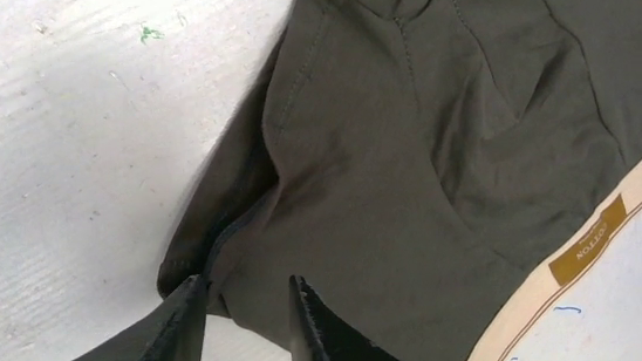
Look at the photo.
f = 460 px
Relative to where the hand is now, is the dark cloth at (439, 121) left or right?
right
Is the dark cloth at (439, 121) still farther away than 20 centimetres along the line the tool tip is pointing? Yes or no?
no
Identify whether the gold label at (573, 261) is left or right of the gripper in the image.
right
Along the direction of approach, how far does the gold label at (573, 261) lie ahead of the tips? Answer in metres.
0.069
